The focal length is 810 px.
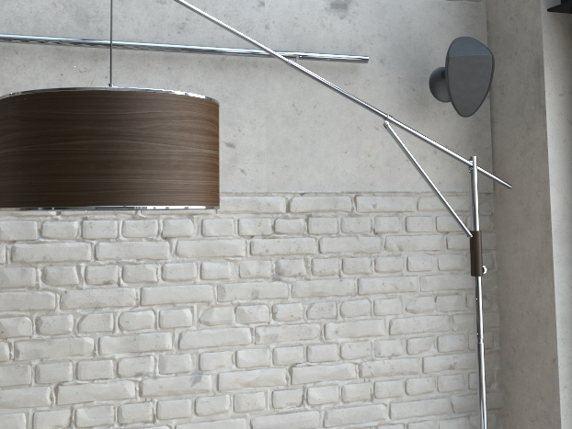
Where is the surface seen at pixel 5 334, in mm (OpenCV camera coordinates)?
(-901, 385, 2649)

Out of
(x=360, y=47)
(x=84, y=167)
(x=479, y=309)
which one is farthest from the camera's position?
(x=360, y=47)

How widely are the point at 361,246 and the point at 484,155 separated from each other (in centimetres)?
66

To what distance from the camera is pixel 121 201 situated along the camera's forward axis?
70.6 inches

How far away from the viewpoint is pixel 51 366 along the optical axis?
8.87 feet

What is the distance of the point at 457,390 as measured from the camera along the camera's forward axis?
3.27 metres

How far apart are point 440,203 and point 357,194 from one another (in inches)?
14.3

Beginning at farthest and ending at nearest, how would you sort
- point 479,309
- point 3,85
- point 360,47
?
point 360,47, point 479,309, point 3,85

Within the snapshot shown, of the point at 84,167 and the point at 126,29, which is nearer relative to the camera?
the point at 84,167

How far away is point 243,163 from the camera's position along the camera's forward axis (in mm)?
2941

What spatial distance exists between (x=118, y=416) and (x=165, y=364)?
23cm

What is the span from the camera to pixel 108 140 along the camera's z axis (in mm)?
1785

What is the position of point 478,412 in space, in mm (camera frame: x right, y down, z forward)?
(651, 664, 2863)

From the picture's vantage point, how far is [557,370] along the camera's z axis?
9.92 feet

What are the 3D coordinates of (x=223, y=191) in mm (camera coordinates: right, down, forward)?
(-222, -83, 2916)

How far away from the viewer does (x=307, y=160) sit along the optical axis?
303cm

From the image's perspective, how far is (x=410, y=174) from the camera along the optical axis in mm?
3191

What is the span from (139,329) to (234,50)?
1.03m

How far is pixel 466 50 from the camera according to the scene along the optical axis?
9.68 ft

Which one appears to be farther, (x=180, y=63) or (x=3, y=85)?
(x=180, y=63)

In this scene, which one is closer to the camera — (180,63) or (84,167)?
(84,167)

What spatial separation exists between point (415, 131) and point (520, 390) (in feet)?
3.88

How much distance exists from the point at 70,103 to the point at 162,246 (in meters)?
1.11
